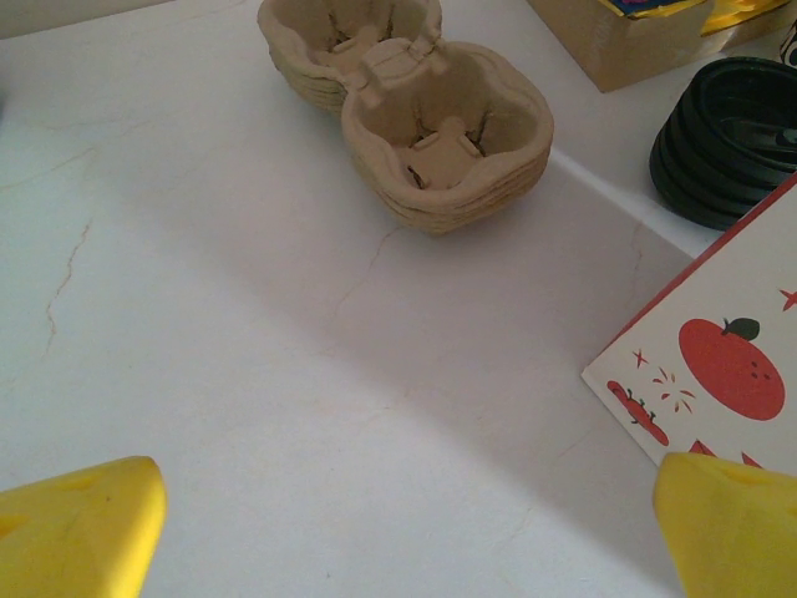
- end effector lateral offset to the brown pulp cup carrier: 3 cm to the right
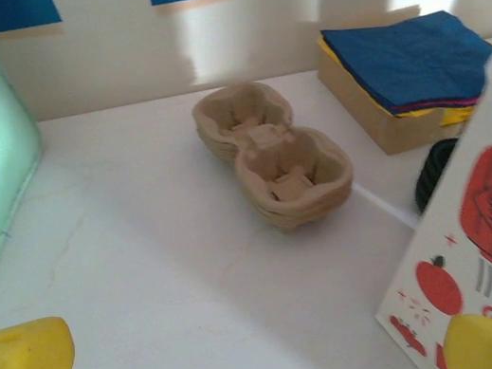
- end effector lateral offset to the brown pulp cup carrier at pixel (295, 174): 5 cm to the right
